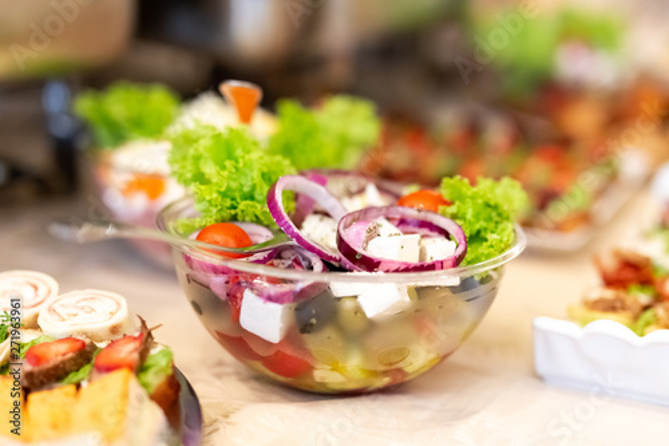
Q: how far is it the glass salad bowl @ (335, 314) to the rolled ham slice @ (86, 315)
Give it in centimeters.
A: 13.6 centimeters
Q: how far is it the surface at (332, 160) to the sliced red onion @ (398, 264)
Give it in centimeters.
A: 27.5 centimeters
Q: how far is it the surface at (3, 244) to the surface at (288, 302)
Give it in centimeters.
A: 36.1 centimeters
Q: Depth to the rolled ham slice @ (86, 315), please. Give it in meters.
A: 0.631 meters
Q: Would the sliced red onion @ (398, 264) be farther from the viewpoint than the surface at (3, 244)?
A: no
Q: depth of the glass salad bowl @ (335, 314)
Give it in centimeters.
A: 61.6 centimeters
